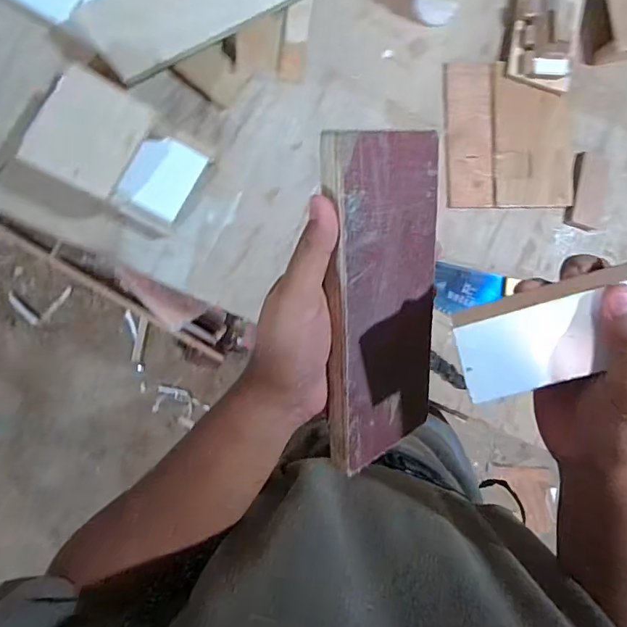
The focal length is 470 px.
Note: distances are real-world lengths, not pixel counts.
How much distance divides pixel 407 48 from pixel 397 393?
57.8 cm

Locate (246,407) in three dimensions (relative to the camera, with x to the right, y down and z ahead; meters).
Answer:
(-0.037, 0.055, 0.291)

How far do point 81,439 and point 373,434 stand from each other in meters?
1.32

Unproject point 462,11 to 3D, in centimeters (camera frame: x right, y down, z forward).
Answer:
(22.4, -45.1, 65.7)

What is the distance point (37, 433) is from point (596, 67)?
1644 millimetres

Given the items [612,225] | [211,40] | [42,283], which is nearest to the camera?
[211,40]

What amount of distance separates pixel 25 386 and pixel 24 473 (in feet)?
0.87

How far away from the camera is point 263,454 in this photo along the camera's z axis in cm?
31.3

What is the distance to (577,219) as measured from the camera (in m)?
0.69

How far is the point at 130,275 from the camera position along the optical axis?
773 mm

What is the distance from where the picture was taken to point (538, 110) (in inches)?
26.92

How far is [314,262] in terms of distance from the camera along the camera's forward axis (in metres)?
0.26

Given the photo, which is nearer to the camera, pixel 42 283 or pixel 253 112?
pixel 253 112

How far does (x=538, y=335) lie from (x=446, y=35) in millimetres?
621

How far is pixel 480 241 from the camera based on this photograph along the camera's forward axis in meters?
0.70

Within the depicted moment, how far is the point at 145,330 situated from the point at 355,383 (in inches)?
48.91

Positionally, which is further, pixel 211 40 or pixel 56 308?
pixel 56 308

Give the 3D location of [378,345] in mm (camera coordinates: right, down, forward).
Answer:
(44, 20, 303)

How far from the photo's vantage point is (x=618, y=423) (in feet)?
0.76

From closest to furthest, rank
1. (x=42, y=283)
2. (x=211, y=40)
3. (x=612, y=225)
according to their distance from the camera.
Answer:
(x=211, y=40) < (x=612, y=225) < (x=42, y=283)

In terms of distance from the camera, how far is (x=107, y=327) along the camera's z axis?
1.42 m

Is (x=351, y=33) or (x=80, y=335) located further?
(x=80, y=335)

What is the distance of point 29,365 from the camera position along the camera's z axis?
1471 millimetres
